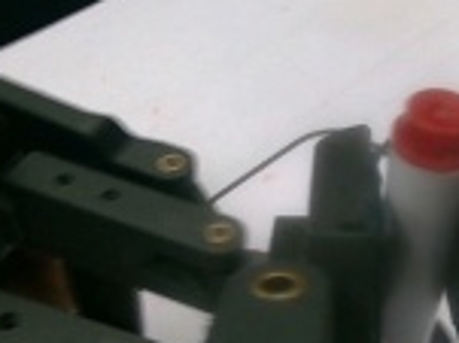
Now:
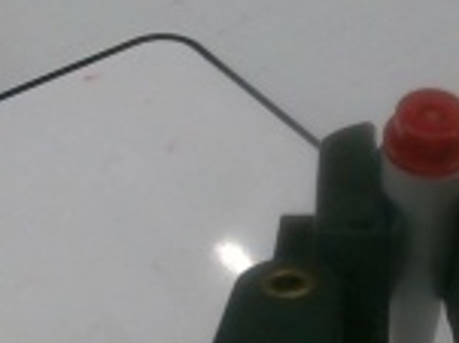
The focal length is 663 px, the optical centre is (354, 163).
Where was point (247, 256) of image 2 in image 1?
hidden
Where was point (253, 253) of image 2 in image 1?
hidden
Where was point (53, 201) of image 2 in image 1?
hidden
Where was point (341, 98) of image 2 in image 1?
out of view
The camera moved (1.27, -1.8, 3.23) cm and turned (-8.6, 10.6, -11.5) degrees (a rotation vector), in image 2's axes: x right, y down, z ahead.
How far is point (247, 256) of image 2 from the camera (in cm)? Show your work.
In image 1: hidden, so can't triangulate
Estimated depth ≈ 20.2 cm
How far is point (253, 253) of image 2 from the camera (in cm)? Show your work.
In image 1: hidden, so can't triangulate
Estimated depth ≈ 20.3 cm
